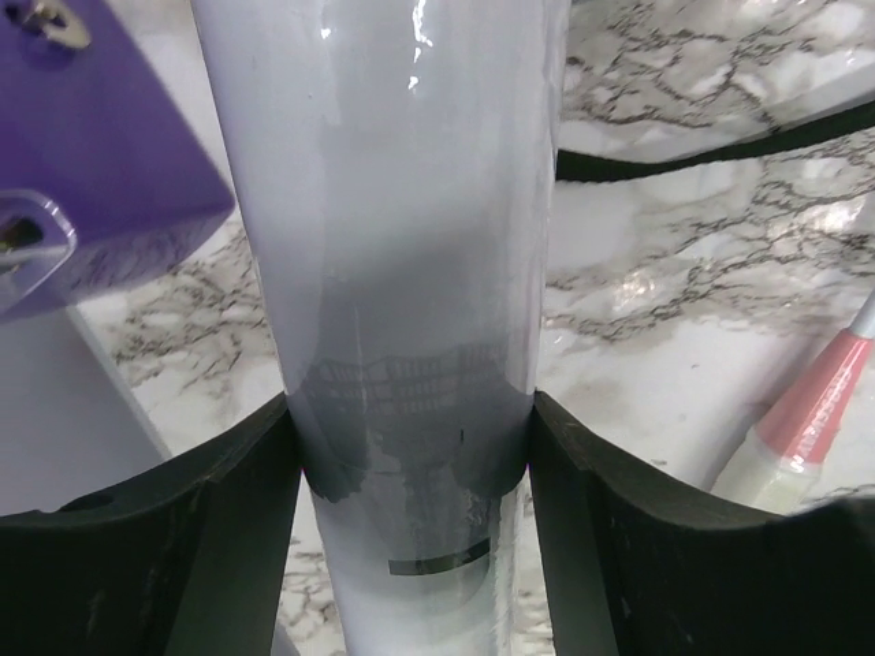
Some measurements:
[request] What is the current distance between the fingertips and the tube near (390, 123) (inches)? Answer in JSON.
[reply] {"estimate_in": 3.5}
